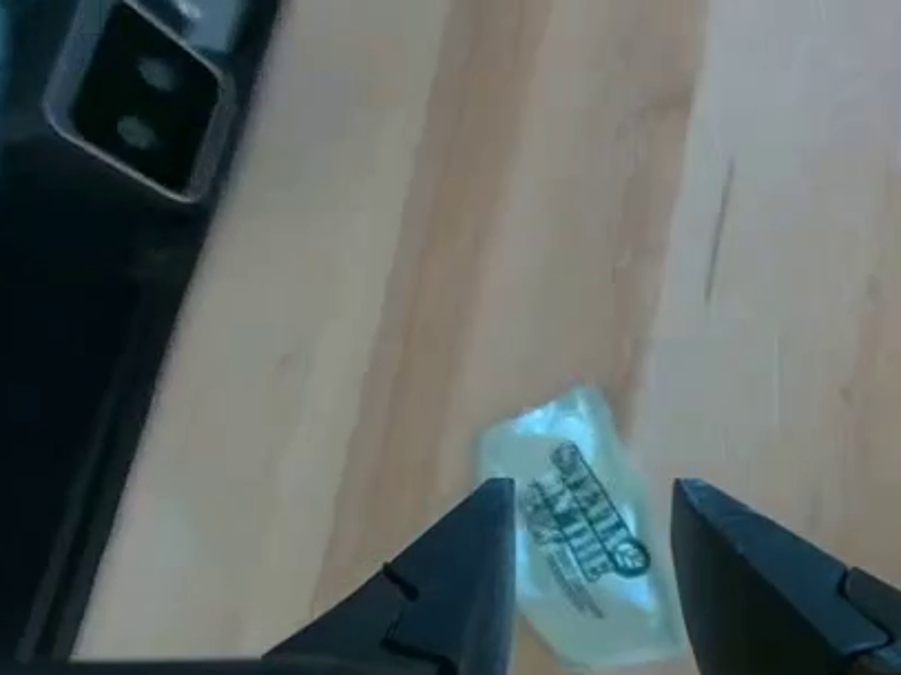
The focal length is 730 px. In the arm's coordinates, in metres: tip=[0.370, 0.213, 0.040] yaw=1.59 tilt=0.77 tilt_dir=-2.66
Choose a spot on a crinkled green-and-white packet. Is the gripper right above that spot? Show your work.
Crinkled green-and-white packet: at (592, 576)
Going straight down, the gripper lands at: (677, 546)
Offset right in the picture ≈ -0.015 m
Offset up in the picture ≈ -0.006 m
Picture right, in the arm's axes = (cos(yaw), sin(yaw)) = (cos(1.59), sin(1.59)) = (-0.019, 1.000)
Picture up, in the arm's axes = (-sin(yaw), cos(yaw)) = (-1.000, -0.019)
Move = offset right × picture right + offset up × picture up = -0.015 × (-0.019, 1.000) + (-0.006) × (-1.000, -0.019) = (0.006, -0.015) m
New position = tip + move = (0.370, 0.213) + (0.006, -0.015) = (0.376, 0.198) m
Distance to move = √(0.006² + (-0.015)²) = 0.016 m
Lined up (within 0.02 m)? 0.016 < 0.02, so yes
